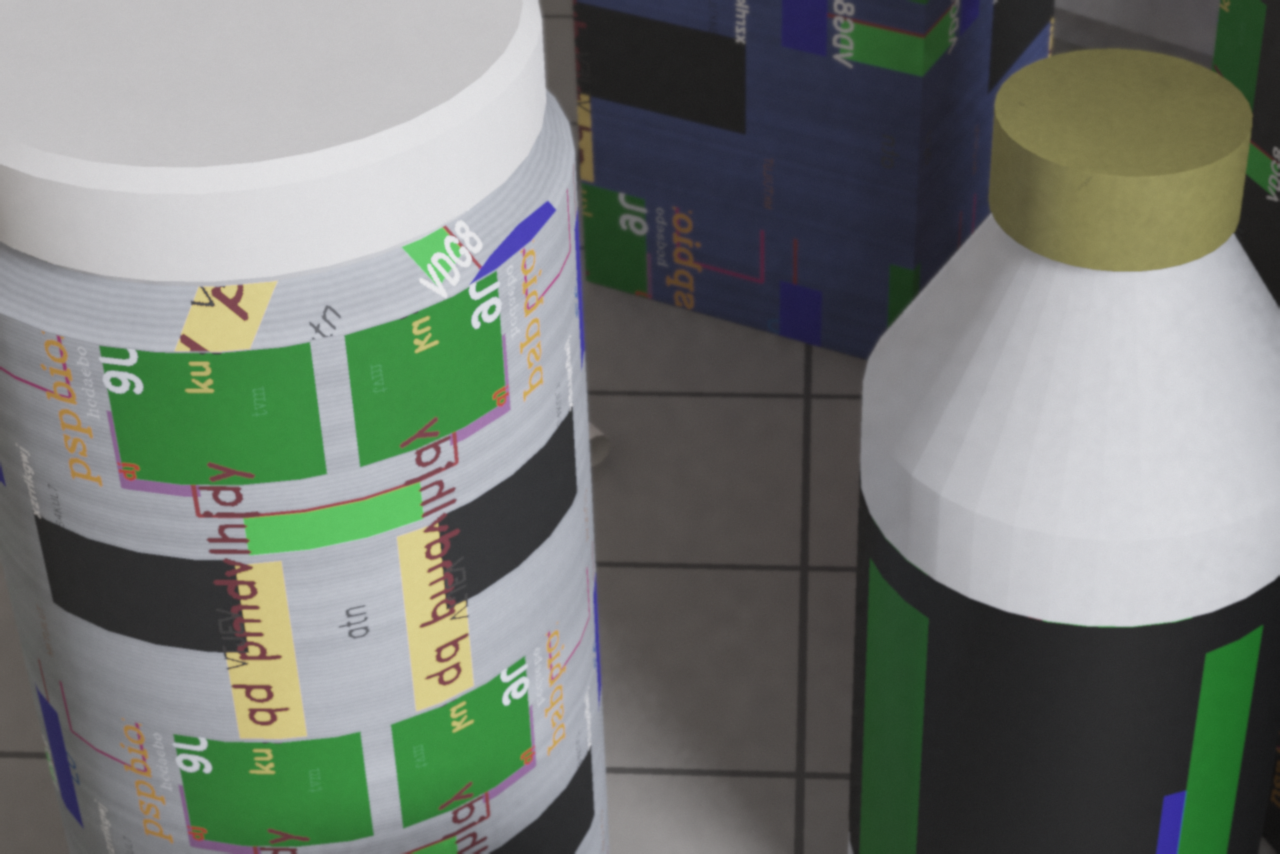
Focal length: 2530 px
Estimate, in the real 3D scene, the distance from the bottle at 1077,493 to the point at 1011,98. In millimetres, please. A rough figure will do. 48 millimetres
Taking 100 millimetres as the threshold, is the bottle at 1077,493 beyond it from the camera? (Y/N) Y
Where along the depth axis is the point at 28,91, counting from the camera (millimetres)? A rough figure will do. 279 millimetres
Which is farther out, the point at 855,223 or the point at 229,651? The point at 855,223
How far from the camera would you say the point at 1034,280 is (millimetres)? A rough figure will do. 301 millimetres
What's the distance to the point at 306,309 from the camera position (millimetres)? A rough figure will do. 275 millimetres
Give me the depth of the point at 1011,98. In millimetres, please. A rough figure will do. 302 millimetres
distance the point at 306,309 and the point at 855,223
In millimetres, please. A rough figure will do. 216 millimetres
